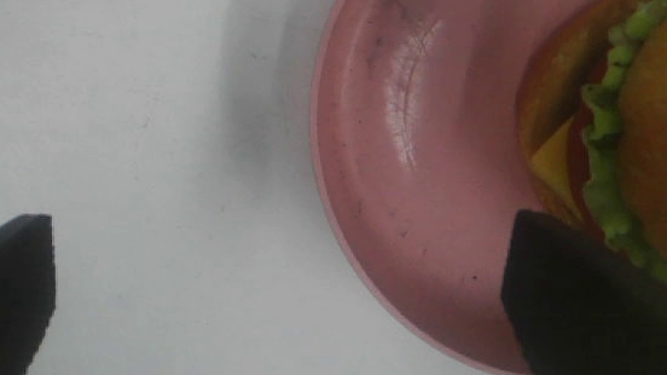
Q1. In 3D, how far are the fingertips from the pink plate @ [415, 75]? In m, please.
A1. I estimate 0.155 metres.

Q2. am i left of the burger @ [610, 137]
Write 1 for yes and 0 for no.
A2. 1

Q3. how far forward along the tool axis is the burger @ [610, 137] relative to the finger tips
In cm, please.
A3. About 8.2 centimetres, forward only.

